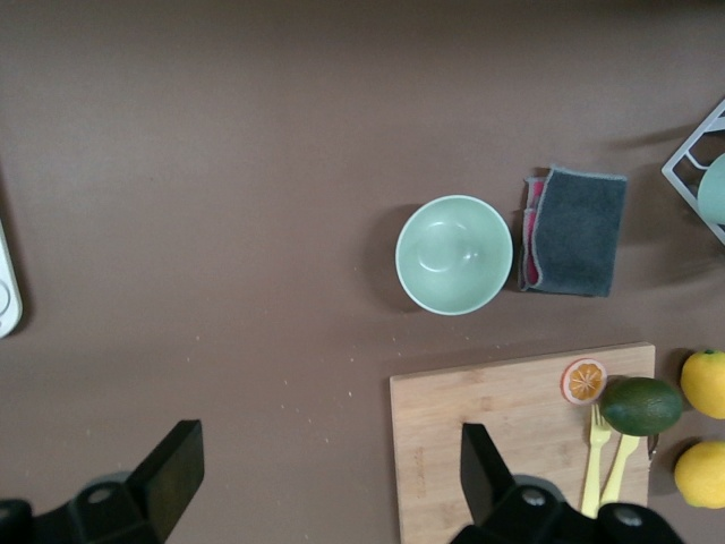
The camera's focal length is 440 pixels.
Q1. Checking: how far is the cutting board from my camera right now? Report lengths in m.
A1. 0.529

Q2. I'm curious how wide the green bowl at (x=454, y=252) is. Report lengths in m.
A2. 0.119

